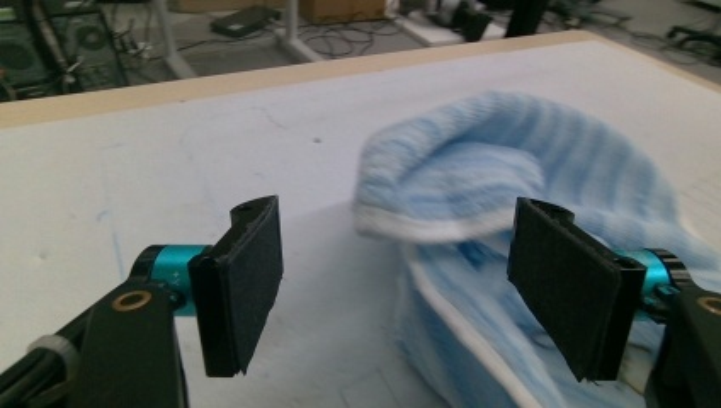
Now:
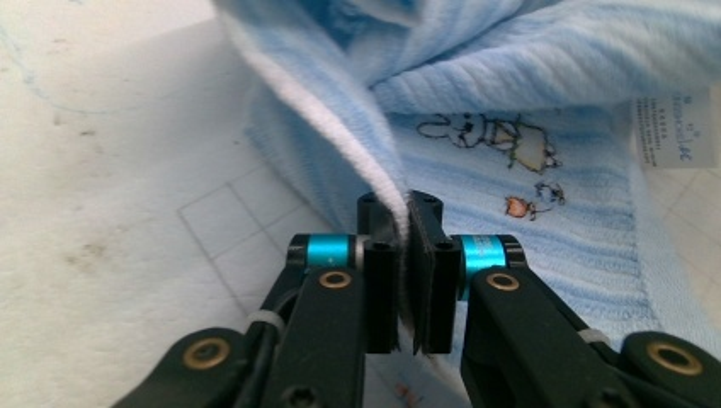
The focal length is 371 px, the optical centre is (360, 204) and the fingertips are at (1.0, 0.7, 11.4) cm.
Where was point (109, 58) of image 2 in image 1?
[283, 231]
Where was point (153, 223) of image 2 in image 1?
[321, 401]
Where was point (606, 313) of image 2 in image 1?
out of view
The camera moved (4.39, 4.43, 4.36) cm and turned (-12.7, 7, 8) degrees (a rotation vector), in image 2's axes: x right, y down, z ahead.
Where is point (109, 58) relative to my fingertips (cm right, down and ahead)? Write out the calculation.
In image 1: (283, 231)
Lens distortion: small
With the camera's turn undone = (283, 231) rotated by (12.7, -7, -8) degrees = (233, 162)
Disparity in x = 233 − 109 = 124 px
Pixels from centre = 233 − 360 = -127 px
Depth = (focal length × move right − pixels from centre × move ahead) ÷ disparity = (371 × 4.39 − (-127) × 4.36) ÷ 124 = (1628.69 − (-553.72)) ÷ 124 = 2182.41 ÷ 124 = 17.6 cm
Right of the camera ≈ -12.1 cm
Down from the camera ≈ -7.0 cm
From the fingertips = (right, down, depth) − fingertips = (-12.1, -7.0, 17.6) − (1.0, 0.7, 11.4) = (-13.1, -7.7, 6.2) cm
Would closing now pinch that exact spot? no
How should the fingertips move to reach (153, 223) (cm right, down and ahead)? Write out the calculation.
In image 1: (321, 401)
Lens distortion: small
With the camera's turn undone = (321, 401) rotated by (12.7, -7, -8) degrees = (300, 314)
Disparity in x = 300 − 153 = 147 px
Pixels from centre = 300 − 360 = -60 px
Depth = (focal length × move right − pixels from centre × move ahead) ÷ disparity = (371 × 4.39 − (-60) × 4.36) ÷ 147 = (1628.69 − (-261.6)) ÷ 147 = 1890.29 ÷ 147 = 12.9 cm
Right of the camera = (x − centre x) × depth ÷ focal length = (153 − 360) × 12.9 ÷ 371 = -7.2 cm
Down from the camera = (y − centre y) × depth ÷ focal length = (223 − 204) × 12.9 ÷ 371 = 0.7 cm
From the fingertips = (right, down, depth) − fingertips = (-7.2, 0.7, 12.9) − (1.0, 0.7, 11.4) = (-8.2, 0.0, 1.5) cm
Would closing now pinch that exact spot? no
